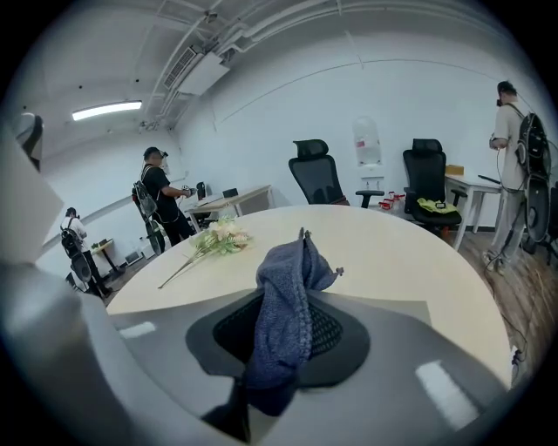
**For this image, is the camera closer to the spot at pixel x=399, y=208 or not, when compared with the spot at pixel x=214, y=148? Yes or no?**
yes

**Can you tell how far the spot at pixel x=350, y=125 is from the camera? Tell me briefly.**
I'd estimate 1.22 m.

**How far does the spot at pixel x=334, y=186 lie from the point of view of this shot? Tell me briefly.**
1.11 m or so.

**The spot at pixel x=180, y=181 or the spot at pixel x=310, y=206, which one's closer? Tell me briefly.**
Pretty sure it's the spot at pixel x=310, y=206.

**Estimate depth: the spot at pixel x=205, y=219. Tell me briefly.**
Roughly 3.04 m.

